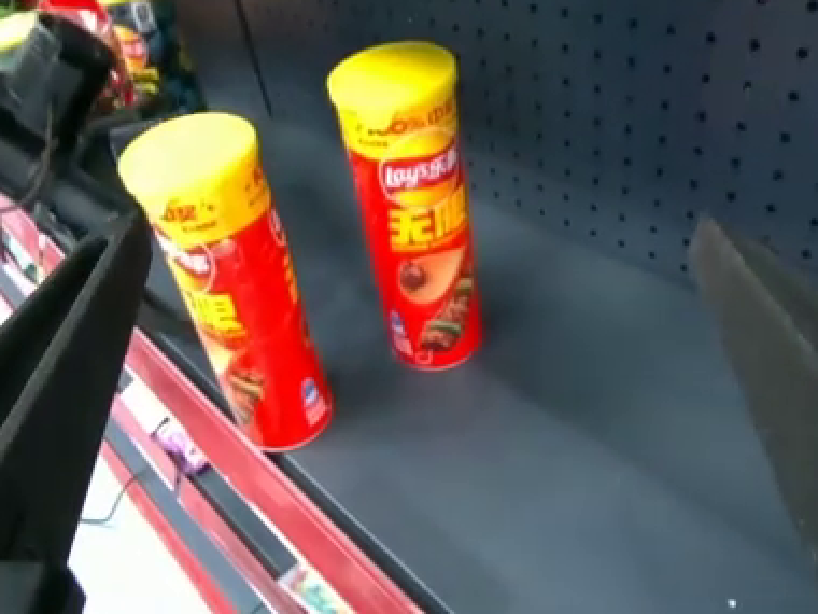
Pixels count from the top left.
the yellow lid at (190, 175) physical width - 57 mm.
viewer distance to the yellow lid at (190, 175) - 319 mm.
